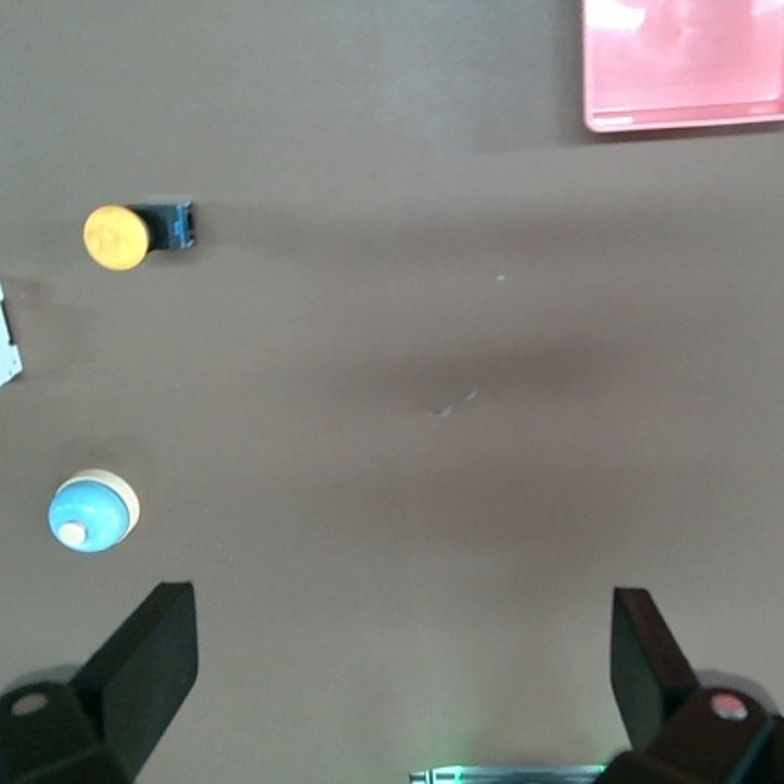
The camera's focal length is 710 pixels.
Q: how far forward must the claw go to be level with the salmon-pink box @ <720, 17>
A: 307 millimeters.
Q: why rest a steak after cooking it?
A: Resting lets the juices settle so less runs out when you cut it.
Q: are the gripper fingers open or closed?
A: Open, spread wide apart
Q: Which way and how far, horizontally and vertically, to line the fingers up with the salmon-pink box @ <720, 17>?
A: 180 millimeters right, 235 millimeters up.
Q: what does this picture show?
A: A gripper's view of a mostly bare surface with a pink plastic tray, a blue-and-white rounded object, a yellow disc on a dark body, and some items cut off at the edges.
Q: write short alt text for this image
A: Top-down view of a gray-brown surface with a few small objects near the edges and two black gripper fingers at the bottom.
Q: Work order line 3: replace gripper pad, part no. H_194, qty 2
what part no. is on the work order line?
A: H_194
